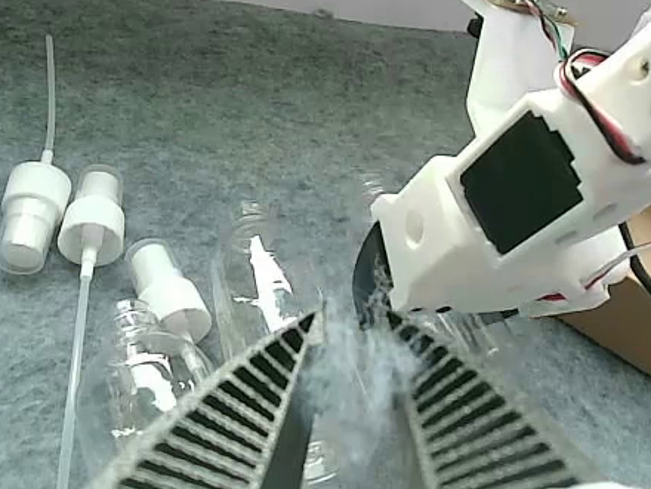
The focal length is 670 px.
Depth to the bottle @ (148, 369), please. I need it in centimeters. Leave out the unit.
23.7
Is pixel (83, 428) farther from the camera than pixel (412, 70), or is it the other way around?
pixel (412, 70)
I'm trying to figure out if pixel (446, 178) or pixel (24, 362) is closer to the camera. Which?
pixel (446, 178)
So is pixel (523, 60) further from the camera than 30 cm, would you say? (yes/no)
No.
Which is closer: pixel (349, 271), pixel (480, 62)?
pixel (480, 62)
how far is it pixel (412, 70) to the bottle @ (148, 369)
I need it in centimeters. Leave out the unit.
29.3
